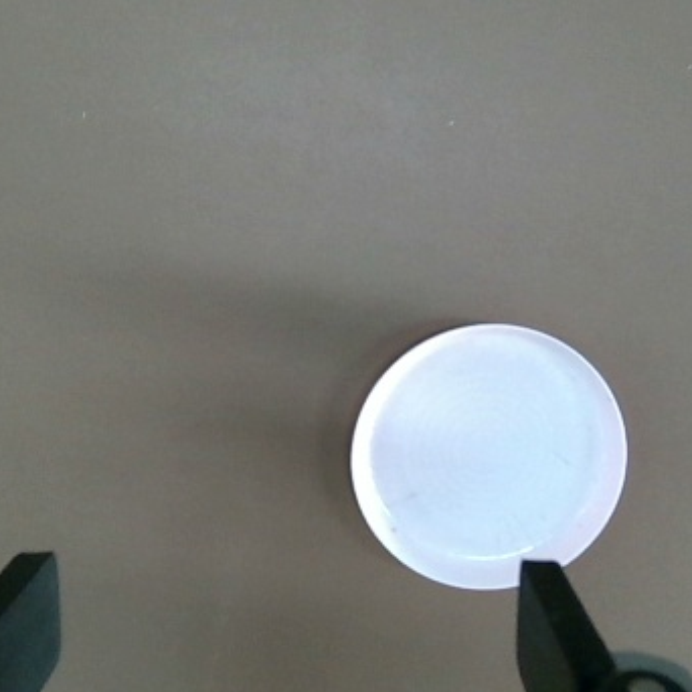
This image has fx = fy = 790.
the plate at (x=488, y=446) lateral position vs fingertips (millimeters; positive means right):
111
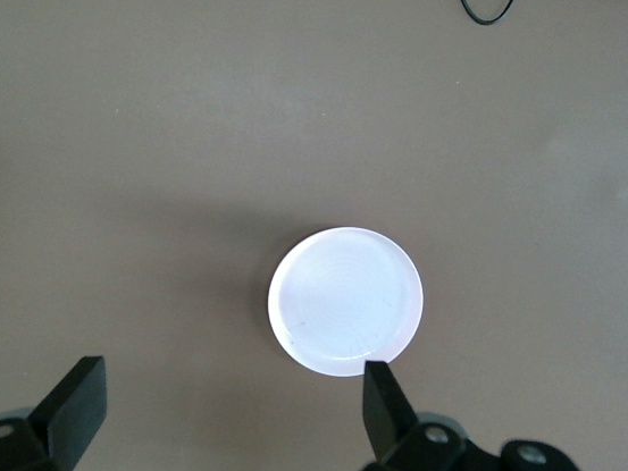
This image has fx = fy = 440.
the plate at (x=346, y=294) lateral position vs fingertips (millimeters; positive means right):
110
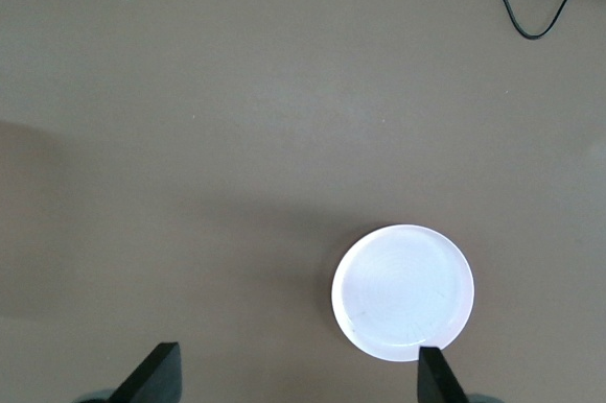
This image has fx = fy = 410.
the plate at (x=402, y=289) lateral position vs fingertips (millimeters; use signs: + is right):
111
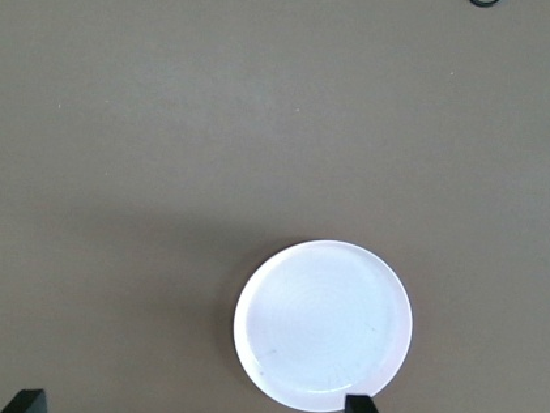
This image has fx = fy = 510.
the plate at (x=324, y=316) lateral position vs fingertips (millimeters; count right as positive):
110
